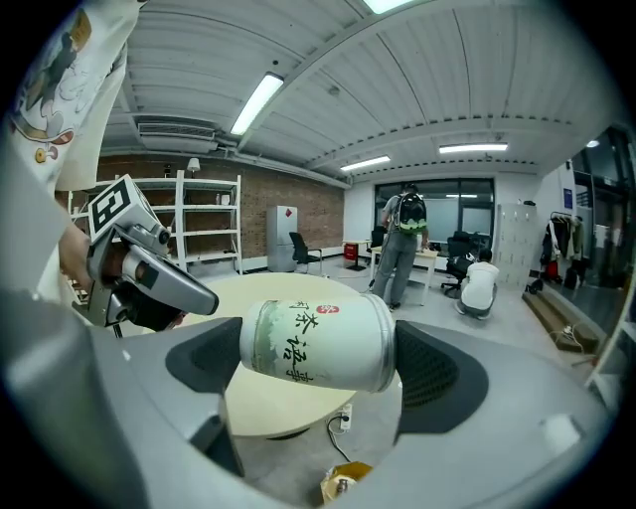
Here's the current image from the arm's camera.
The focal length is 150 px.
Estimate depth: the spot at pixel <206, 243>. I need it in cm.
About 263 cm

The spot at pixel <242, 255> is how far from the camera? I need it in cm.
About 323 cm

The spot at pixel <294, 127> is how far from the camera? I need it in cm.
About 227 cm

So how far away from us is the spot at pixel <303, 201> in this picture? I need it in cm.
About 418 cm

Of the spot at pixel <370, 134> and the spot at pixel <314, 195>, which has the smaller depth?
The spot at pixel <370, 134>

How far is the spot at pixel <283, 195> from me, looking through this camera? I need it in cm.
About 373 cm

